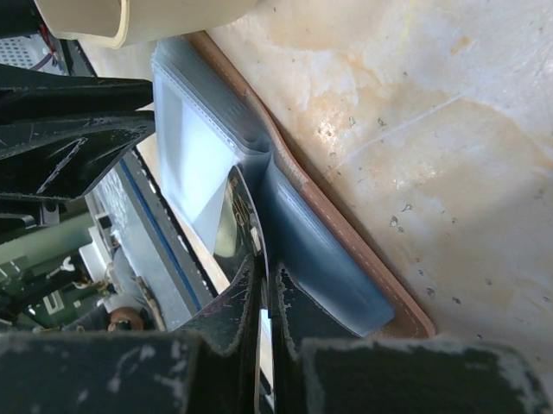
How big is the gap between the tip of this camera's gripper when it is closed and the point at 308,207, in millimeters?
36

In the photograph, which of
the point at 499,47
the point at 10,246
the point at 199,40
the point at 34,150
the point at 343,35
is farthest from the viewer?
the point at 10,246

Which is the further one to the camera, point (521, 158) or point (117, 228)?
point (117, 228)

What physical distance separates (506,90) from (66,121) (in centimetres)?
17.1

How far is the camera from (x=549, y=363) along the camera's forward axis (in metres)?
0.08

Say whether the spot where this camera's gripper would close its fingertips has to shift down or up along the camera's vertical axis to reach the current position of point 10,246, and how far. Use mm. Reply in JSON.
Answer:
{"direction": "down", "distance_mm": 476}

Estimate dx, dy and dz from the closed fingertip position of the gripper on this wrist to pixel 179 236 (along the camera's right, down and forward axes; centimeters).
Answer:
(-8.4, 0.5, 18.6)

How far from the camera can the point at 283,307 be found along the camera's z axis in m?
0.09

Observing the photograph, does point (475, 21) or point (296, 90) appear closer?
point (475, 21)

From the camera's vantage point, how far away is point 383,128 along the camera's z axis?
91 mm

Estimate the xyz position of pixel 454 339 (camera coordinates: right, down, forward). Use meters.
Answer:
(0.048, 0.035, 0.098)

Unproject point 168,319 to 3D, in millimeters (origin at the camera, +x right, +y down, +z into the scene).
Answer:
(-185, 193, 638)

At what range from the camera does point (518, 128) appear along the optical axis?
0.213 feet

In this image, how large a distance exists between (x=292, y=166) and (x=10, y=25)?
0.50m

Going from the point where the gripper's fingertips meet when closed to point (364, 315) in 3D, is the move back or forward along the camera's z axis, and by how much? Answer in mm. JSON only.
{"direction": "back", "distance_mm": 33}

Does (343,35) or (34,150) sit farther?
(34,150)

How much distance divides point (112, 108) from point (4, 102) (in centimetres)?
4.5

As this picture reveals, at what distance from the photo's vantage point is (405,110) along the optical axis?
0.273ft

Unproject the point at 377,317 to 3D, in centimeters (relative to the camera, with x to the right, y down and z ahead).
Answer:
(3.0, 3.3, 11.2)

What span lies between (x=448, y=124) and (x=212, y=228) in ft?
0.40

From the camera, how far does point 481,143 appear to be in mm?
72

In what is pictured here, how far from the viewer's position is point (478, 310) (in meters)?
0.09

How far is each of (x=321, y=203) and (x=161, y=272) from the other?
41.1 cm

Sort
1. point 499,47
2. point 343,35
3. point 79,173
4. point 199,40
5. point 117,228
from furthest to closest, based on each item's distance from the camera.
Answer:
point 117,228, point 79,173, point 199,40, point 343,35, point 499,47

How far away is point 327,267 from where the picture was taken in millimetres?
121

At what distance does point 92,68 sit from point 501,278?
1.386ft

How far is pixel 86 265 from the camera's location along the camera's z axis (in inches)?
41.55
